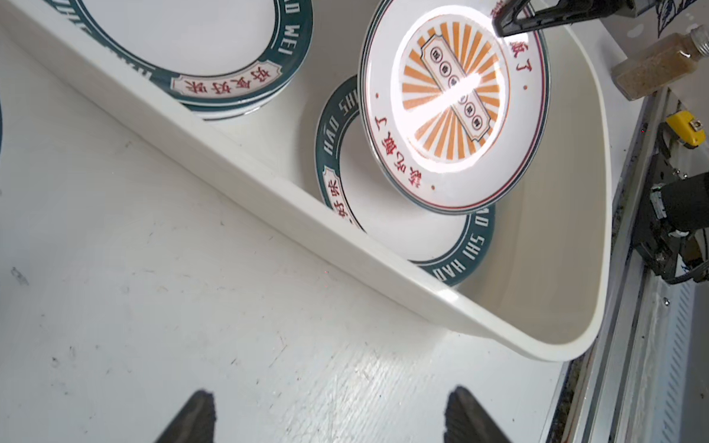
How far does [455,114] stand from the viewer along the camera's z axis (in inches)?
12.42

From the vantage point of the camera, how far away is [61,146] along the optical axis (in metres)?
0.22

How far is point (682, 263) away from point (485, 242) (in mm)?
385

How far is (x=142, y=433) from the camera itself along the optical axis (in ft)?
0.70

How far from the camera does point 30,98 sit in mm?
217

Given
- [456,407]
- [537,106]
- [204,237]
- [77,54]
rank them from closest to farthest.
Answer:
1. [456,407]
2. [77,54]
3. [204,237]
4. [537,106]

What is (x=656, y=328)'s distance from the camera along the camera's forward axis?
49.1 cm

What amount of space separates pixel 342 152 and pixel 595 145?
0.24m

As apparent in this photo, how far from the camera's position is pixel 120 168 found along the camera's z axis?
0.770 ft

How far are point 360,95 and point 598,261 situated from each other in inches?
8.78

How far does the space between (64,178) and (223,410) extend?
15.4 cm

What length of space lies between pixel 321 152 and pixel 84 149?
0.502 ft

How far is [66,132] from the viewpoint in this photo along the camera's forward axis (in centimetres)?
22.3

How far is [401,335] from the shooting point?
0.31 metres

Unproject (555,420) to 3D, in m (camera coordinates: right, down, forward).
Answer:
(0.173, 0.160, 0.379)

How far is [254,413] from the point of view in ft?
0.80

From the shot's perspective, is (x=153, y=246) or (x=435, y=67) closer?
(x=153, y=246)

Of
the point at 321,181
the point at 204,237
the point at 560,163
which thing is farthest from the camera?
the point at 560,163

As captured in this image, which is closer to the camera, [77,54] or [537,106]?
[77,54]

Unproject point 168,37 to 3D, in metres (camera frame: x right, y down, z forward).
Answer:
(-0.123, -0.114, 0.246)

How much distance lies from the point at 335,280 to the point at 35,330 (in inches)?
6.93

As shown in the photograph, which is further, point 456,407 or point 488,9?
point 488,9

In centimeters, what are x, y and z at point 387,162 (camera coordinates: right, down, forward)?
(2.2, -4.0, 28.1)
